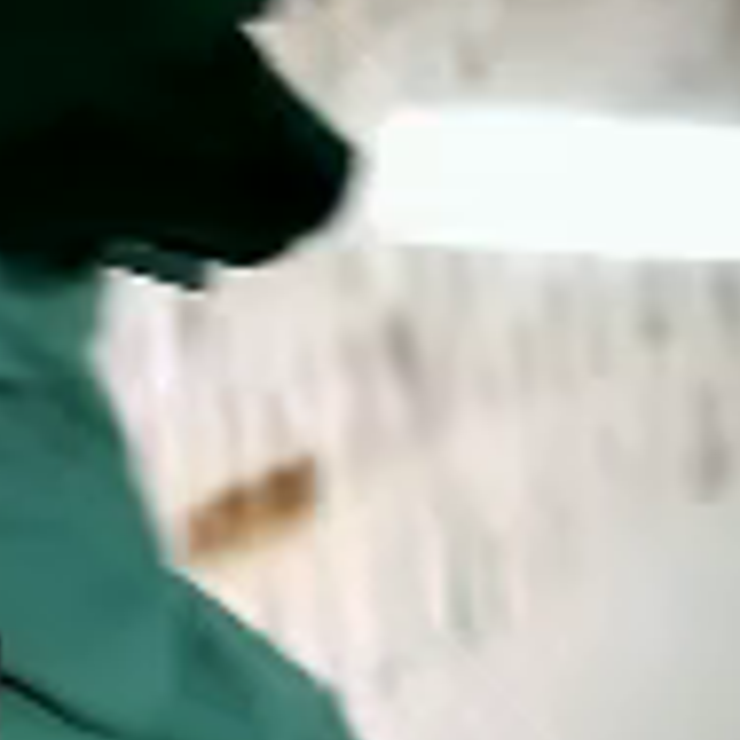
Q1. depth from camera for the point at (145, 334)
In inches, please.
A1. About 15.7 inches

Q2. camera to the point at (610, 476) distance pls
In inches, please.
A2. About 16.3 inches

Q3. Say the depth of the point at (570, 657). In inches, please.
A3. About 16.2 inches

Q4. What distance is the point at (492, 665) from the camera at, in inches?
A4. About 16.1 inches

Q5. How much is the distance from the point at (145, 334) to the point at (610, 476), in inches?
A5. About 4.2 inches

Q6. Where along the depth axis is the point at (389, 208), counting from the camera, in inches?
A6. About 16.1 inches

